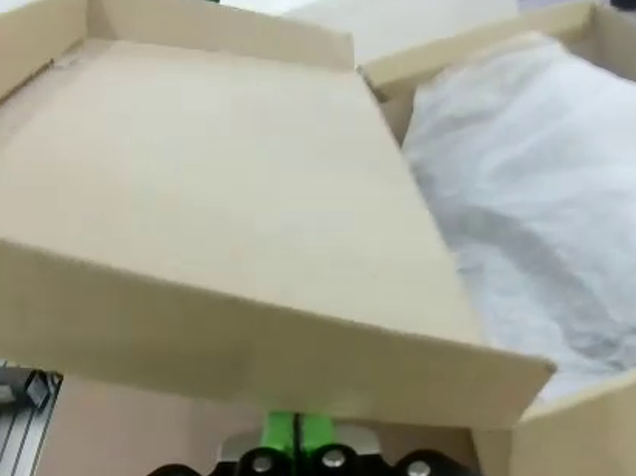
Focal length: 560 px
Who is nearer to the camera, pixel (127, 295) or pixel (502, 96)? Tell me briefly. Looks like pixel (127, 295).
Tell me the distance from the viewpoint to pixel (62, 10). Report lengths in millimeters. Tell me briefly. About 307 mm.
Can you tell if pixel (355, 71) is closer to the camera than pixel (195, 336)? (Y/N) N.
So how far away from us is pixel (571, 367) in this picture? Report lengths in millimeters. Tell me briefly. Roughly 221 mm.
